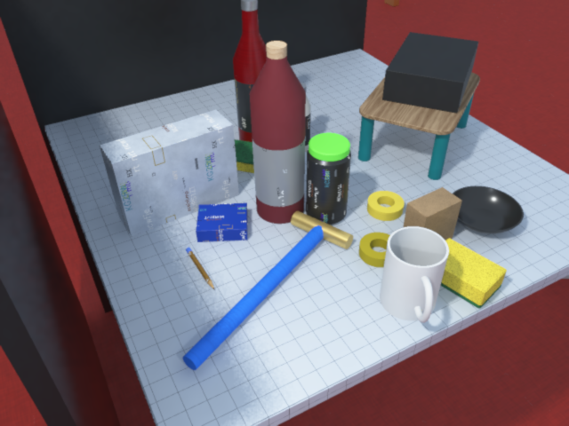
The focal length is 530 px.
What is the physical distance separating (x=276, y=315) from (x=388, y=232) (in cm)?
26.6

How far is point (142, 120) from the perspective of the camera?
4.050 feet

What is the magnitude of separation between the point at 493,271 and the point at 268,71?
45.0 centimetres

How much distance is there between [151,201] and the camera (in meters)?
0.91

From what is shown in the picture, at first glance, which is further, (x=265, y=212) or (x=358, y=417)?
(x=358, y=417)

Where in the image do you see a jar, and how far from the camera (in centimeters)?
(327, 177), 86.7 centimeters

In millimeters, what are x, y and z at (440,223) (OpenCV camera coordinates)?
(252, 17, 856)

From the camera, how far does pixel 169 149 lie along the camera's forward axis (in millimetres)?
868

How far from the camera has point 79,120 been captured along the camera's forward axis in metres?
1.24

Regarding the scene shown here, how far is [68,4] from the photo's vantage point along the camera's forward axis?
1.10 metres

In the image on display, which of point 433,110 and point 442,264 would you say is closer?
point 442,264

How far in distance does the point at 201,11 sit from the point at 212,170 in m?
0.51

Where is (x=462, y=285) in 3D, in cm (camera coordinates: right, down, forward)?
(26.6, 10.8, 79.0)

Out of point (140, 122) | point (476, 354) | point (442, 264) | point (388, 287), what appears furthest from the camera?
point (476, 354)

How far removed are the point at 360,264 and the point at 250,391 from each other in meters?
0.28

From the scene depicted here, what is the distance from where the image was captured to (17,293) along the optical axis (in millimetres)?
405

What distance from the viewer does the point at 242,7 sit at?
3.187 ft

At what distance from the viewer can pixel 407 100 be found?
3.375 ft

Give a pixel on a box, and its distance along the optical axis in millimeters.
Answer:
(172, 170), 894 millimeters

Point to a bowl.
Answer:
(488, 209)
